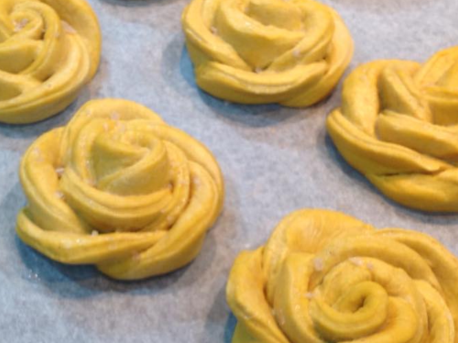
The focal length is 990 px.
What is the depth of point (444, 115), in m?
0.418
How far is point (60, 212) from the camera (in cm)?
39.2
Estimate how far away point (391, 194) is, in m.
0.420
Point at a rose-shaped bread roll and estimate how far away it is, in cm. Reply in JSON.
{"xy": [120, 191], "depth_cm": 38.9}
